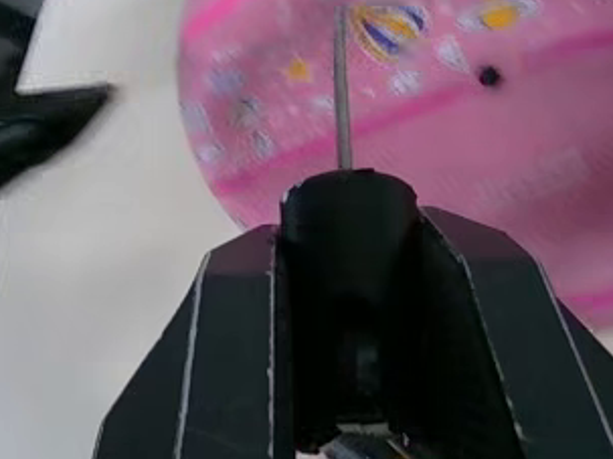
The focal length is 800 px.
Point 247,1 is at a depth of 21 centimeters.
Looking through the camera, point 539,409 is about 6 centimeters away.
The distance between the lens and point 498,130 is 18 centimeters.
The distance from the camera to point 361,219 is 9 centimeters.
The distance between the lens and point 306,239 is 9 centimeters.
